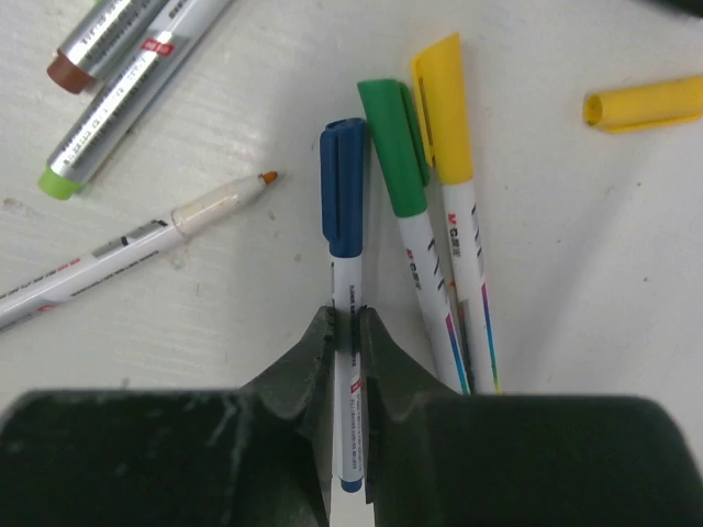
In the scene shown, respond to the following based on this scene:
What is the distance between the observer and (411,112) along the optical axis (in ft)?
0.415

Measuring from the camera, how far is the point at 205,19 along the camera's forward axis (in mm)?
112

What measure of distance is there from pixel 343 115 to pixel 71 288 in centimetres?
9.9

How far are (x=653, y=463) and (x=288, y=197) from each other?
11.9 centimetres

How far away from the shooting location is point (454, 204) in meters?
0.134

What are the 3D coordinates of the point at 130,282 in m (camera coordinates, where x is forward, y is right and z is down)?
(0.139, -0.073, 0.005)

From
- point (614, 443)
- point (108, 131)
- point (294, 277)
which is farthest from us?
point (294, 277)

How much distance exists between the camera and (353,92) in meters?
0.127

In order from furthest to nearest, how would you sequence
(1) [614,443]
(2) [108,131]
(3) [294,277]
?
(3) [294,277] → (2) [108,131] → (1) [614,443]

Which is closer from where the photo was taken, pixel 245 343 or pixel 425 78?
pixel 425 78

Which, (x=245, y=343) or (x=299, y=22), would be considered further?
(x=245, y=343)

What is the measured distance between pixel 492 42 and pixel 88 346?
0.164 m

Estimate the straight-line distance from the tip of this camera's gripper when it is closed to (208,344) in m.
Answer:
0.050

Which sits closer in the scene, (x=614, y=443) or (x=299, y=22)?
(x=614, y=443)

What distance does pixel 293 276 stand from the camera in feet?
0.475

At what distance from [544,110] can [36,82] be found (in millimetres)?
150

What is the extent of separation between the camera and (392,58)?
12.6 centimetres

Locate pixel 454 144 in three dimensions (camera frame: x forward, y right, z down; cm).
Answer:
(12.7, 3.0, -3.6)

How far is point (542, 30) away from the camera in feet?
0.418

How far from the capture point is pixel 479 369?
156 millimetres

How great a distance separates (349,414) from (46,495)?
0.440 feet

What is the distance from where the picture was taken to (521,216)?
14.7cm

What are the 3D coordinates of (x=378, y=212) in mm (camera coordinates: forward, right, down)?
(141, 8, -18)

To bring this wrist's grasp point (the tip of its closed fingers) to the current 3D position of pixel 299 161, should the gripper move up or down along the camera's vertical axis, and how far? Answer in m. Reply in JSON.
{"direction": "up", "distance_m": 0.050}

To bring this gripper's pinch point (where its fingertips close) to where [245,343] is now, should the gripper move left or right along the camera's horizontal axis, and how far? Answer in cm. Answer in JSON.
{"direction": "left", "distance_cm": 3.7}

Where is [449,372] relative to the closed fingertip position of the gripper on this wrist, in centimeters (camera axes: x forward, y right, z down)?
(0.5, 3.6, 2.1)
